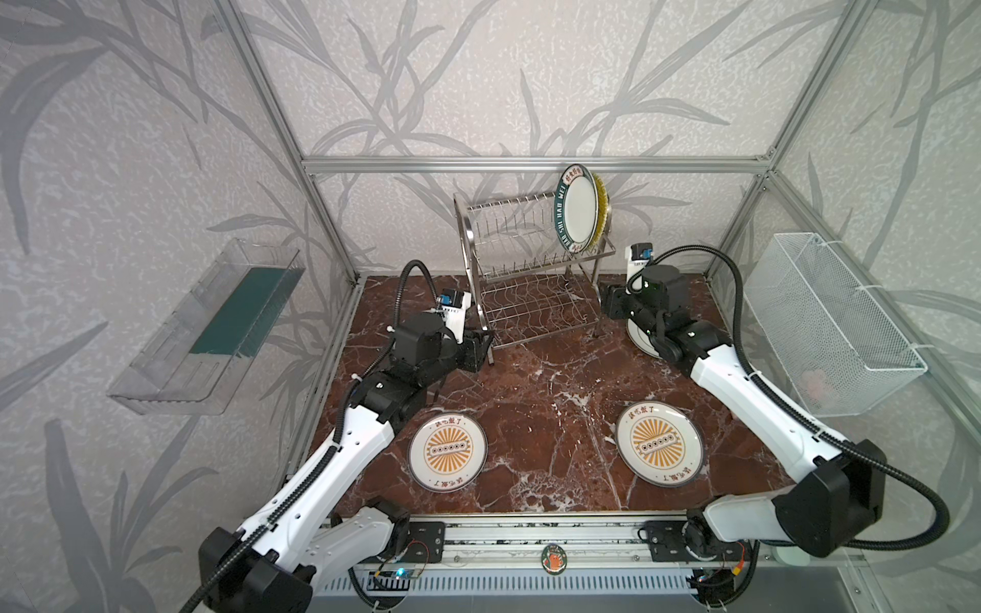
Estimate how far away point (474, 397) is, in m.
0.96
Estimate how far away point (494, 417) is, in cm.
93.2
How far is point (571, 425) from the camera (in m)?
0.91
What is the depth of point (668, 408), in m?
0.92
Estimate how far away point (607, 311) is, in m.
0.72
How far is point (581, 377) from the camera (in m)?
1.00
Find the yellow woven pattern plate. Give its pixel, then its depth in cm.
(605, 216), 80.8 cm
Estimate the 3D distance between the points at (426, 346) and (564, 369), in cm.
54.4
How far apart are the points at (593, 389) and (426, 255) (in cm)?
67.6
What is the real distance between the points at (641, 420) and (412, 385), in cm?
60.3
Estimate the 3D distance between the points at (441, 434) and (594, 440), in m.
0.36
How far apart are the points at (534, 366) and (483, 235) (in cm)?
44.0
